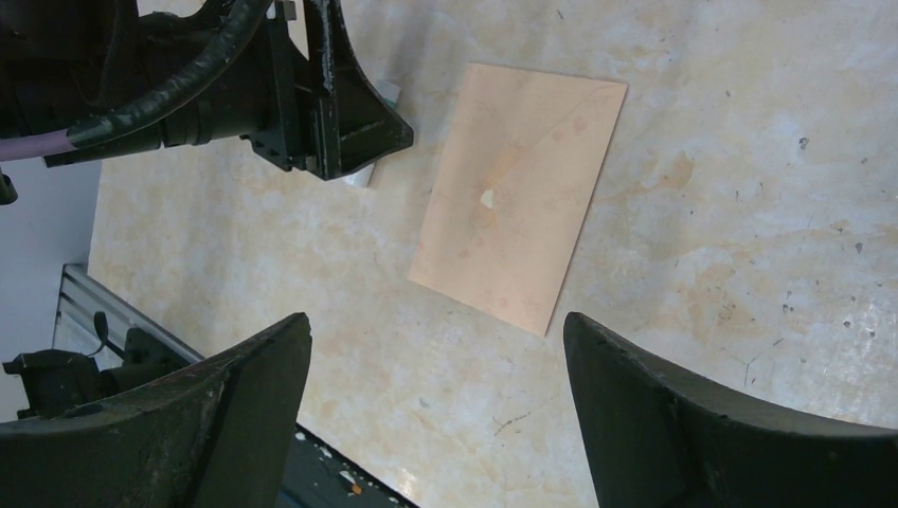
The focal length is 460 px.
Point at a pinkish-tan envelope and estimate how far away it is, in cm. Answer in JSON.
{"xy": [534, 119], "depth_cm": 29.7}
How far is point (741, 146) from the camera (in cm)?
24.0
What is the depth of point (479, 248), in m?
0.316
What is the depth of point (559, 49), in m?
0.290
